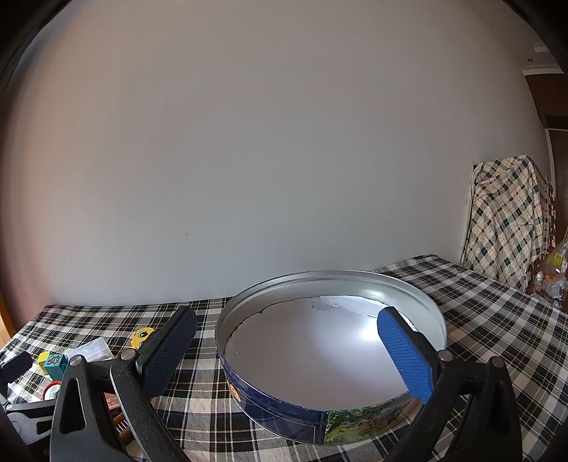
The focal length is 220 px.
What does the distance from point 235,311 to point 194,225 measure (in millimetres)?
194

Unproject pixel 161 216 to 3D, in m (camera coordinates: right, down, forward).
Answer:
(-0.239, -0.053, 0.370)

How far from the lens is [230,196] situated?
0.391m

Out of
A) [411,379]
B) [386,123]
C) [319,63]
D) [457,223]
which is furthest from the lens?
[457,223]

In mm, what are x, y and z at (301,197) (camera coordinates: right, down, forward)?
(32, -93, 421)

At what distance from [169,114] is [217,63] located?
0.143 m

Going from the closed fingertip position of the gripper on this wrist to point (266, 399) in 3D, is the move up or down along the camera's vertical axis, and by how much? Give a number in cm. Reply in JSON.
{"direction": "down", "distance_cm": 7.4}

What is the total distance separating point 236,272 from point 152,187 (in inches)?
9.45

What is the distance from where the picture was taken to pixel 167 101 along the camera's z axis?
315 millimetres

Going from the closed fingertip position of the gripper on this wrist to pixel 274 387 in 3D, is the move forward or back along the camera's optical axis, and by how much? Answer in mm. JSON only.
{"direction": "forward", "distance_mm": 67}

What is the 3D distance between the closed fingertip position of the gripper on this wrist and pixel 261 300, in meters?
0.211

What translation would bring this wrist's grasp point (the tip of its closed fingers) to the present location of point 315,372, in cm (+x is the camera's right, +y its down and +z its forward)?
(3.3, 10.8, 8.5)

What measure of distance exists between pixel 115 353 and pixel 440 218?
818mm

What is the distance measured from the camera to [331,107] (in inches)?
15.19

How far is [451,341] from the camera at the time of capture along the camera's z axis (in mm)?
217

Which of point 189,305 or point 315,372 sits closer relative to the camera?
point 315,372

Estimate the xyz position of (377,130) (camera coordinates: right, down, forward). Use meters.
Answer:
(0.210, -0.260, 0.420)

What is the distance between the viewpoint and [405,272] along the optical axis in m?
0.469

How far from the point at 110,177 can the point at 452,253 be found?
3.175 feet

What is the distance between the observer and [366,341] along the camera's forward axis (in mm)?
254

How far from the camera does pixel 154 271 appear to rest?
15.18 inches

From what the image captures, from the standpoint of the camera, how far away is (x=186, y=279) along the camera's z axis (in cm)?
40.3

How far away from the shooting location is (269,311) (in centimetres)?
33.3

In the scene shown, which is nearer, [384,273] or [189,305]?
[189,305]

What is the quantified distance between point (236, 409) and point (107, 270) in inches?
15.85

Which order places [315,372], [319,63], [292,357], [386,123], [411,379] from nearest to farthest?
[411,379] → [315,372] → [292,357] → [319,63] → [386,123]

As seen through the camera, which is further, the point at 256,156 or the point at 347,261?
the point at 347,261
